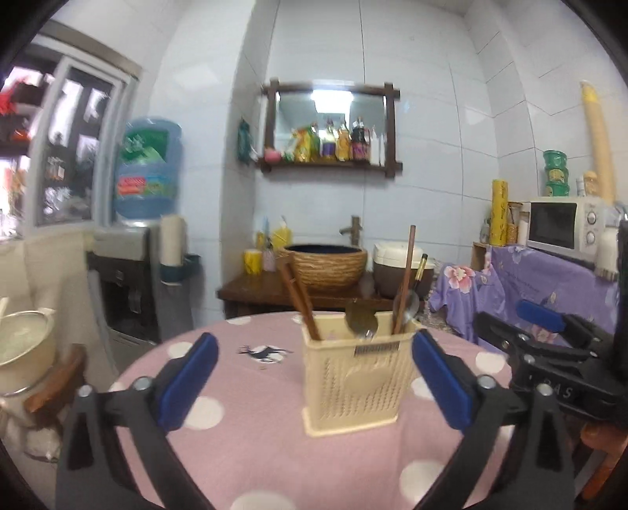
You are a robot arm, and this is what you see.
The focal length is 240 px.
The depth at the basket at 355,387 is 10.0 inches.
From the viewpoint of this photo, the worktop at 255,443 is 9.5 inches away.
The point at 307,60 lies at roughly 42.6 inches from the camera.
